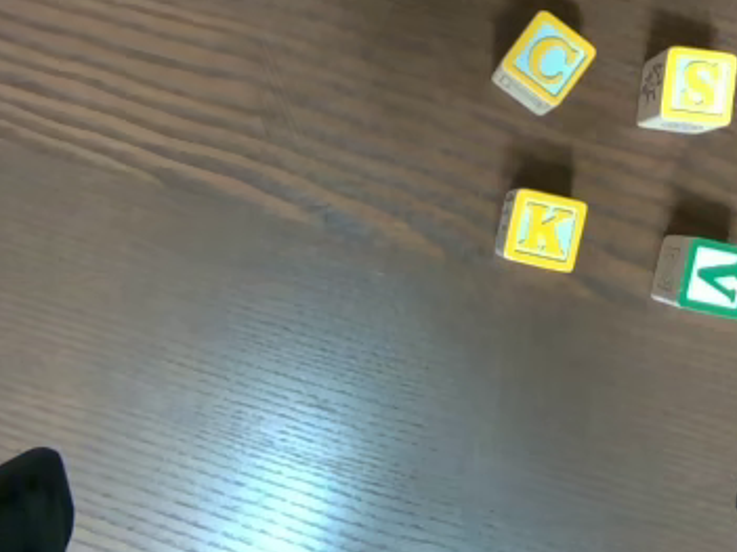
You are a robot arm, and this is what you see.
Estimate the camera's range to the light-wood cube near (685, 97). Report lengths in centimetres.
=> roughly 28.3 cm
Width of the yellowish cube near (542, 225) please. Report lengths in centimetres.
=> roughly 3.3 cm
